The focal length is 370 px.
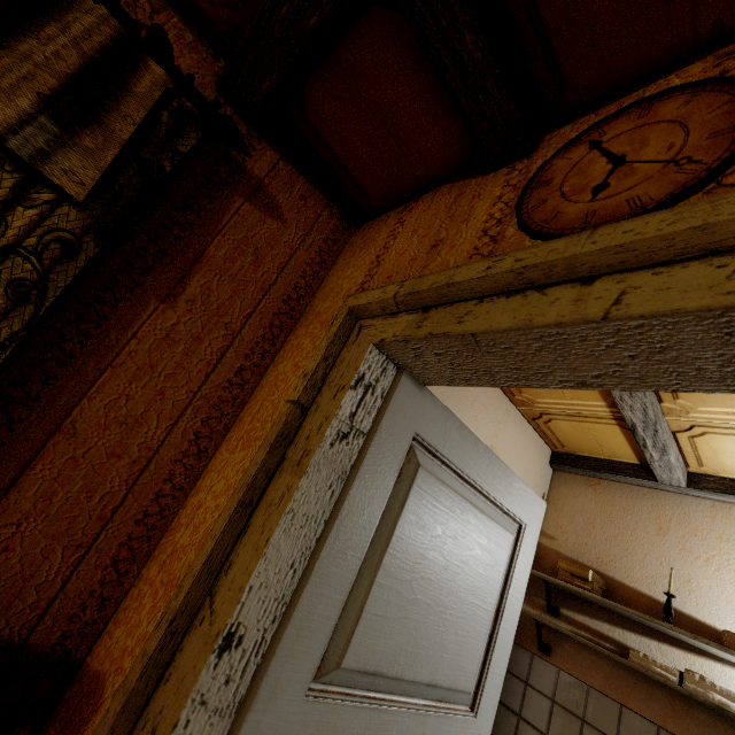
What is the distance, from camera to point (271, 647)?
83 cm

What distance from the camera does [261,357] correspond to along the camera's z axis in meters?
1.47

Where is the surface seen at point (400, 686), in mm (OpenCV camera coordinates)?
(95, 928, 1070)

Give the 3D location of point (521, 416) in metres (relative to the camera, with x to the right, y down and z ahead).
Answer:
(1.19, 0.38, 2.84)

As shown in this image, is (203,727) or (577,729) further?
(577,729)

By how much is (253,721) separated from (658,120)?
61.8 inches

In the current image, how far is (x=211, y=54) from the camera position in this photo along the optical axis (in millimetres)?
1365

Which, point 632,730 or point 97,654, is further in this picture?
point 632,730

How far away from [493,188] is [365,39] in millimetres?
607

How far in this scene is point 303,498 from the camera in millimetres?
900

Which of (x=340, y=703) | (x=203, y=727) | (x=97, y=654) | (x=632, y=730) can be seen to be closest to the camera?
(x=203, y=727)

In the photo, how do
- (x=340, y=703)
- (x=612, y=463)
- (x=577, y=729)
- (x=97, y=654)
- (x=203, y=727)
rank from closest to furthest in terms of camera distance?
(x=203, y=727), (x=340, y=703), (x=97, y=654), (x=577, y=729), (x=612, y=463)

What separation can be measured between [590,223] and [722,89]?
1.19 ft

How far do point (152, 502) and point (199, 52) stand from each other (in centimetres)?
160

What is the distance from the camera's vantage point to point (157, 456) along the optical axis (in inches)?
48.3

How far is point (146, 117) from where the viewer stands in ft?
3.47

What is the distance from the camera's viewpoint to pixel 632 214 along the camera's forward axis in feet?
2.32

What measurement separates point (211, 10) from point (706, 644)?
3.50 metres

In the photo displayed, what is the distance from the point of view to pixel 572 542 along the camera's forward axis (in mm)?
2777

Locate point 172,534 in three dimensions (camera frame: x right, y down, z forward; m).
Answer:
(-0.63, 0.54, 1.20)

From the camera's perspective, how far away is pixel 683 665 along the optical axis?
2088 millimetres

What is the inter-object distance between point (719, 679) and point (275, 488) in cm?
274
